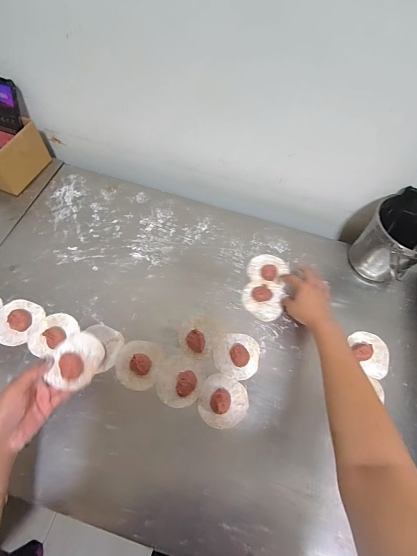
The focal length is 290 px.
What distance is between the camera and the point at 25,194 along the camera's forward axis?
655 millimetres

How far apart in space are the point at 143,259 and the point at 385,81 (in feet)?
2.109

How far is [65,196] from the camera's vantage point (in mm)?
657

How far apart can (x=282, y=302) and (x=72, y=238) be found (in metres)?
0.457

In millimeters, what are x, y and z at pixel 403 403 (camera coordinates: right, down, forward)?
(337, 217, 503)

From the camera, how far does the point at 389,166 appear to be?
2.221ft

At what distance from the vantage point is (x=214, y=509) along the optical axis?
427 millimetres

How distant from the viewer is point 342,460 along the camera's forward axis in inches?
11.91

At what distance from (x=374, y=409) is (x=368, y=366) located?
0.739 feet

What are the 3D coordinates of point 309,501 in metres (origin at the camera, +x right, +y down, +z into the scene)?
(0.148, 0.329, 0.428)

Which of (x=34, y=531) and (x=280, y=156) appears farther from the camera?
(x=34, y=531)

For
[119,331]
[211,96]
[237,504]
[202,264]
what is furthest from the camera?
[211,96]

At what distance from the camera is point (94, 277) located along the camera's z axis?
0.581m

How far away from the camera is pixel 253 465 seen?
1.486ft

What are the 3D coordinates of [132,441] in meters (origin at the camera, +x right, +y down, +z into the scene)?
(-0.119, 0.255, 0.456)

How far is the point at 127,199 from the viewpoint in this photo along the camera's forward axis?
671 millimetres

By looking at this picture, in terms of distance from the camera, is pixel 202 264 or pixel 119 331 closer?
pixel 119 331

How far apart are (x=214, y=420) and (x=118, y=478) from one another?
0.164 m

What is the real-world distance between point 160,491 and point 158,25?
0.869 m

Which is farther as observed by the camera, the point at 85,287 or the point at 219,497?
the point at 85,287

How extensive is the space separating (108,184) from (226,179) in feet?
1.049

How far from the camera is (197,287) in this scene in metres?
0.583

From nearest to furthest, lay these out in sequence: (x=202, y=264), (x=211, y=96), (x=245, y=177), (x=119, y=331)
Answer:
(x=119, y=331), (x=202, y=264), (x=211, y=96), (x=245, y=177)
